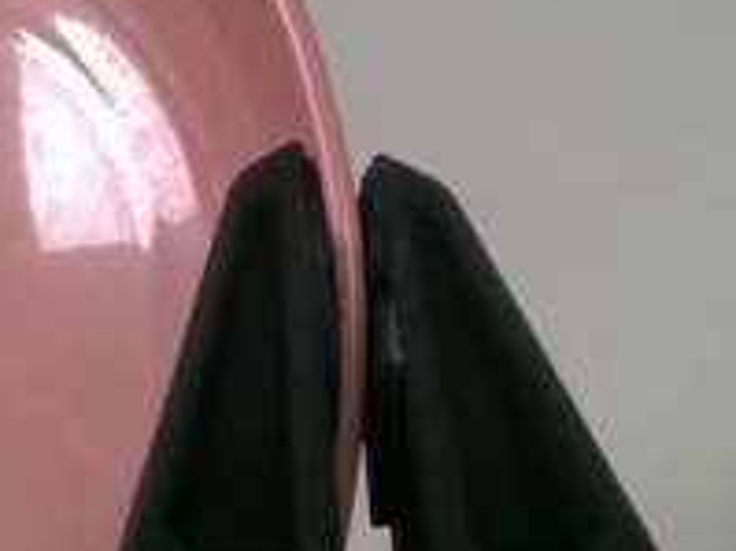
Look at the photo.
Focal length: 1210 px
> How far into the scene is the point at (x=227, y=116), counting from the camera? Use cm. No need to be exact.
Depth: 14 centimetres.
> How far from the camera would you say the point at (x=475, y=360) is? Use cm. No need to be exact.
About 10 centimetres.
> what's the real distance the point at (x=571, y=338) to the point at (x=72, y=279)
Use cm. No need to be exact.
It's about 25 centimetres.
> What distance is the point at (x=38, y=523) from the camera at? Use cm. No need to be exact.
Roughly 14 centimetres.
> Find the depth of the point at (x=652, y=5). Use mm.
About 466 millimetres.
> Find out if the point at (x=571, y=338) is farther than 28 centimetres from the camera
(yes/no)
yes
